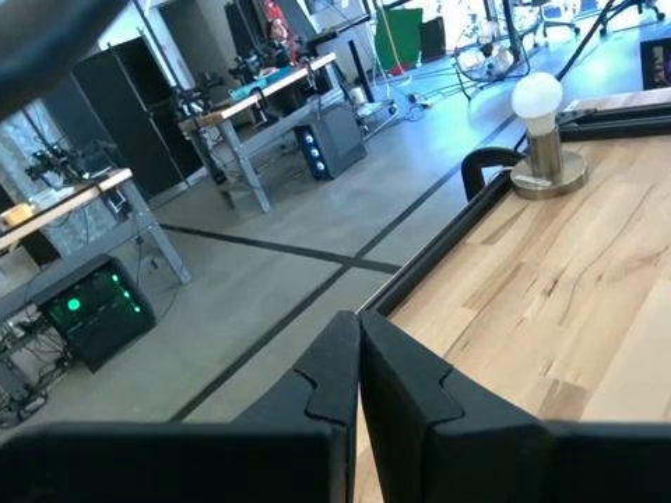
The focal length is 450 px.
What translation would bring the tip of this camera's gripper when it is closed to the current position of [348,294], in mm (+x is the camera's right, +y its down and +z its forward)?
(57, 190, 2122)

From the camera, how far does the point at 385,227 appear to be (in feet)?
8.909

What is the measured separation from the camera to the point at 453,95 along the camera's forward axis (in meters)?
4.582

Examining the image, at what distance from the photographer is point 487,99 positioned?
4089mm

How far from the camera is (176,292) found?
297.6 centimetres

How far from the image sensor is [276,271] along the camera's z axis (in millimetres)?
2731

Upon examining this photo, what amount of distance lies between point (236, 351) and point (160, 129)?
3.472 m

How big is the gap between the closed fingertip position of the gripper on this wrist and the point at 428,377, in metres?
0.039

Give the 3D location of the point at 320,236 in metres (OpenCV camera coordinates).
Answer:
(-0.097, -0.093, 2.930)

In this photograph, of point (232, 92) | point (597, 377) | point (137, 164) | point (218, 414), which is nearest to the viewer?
point (597, 377)

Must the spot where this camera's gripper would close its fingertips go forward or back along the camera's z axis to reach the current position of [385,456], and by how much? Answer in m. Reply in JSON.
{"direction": "back", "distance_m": 0.028}

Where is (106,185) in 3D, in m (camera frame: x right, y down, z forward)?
(-1.271, -0.369, 2.465)

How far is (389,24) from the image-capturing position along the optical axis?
5.046 metres

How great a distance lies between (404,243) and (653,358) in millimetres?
2114

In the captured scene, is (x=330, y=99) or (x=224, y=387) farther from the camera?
(x=330, y=99)

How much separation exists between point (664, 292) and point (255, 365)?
5.829 ft

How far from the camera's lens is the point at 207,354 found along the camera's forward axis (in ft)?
7.249

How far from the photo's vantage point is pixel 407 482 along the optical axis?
0.069 metres

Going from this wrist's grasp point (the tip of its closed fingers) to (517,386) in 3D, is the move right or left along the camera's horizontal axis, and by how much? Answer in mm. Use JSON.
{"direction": "right", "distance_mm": 147}

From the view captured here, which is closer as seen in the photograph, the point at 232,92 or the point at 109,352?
the point at 109,352

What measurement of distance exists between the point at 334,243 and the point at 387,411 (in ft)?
8.841

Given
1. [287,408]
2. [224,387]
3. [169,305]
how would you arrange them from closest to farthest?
1. [287,408]
2. [224,387]
3. [169,305]

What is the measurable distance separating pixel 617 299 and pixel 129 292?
101.40 inches

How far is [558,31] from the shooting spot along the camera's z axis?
426.2 cm

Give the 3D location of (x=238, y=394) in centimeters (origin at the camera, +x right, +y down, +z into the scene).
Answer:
(-40.5, 59.7, 186.3)

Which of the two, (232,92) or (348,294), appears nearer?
(348,294)

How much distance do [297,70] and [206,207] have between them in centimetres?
172.6
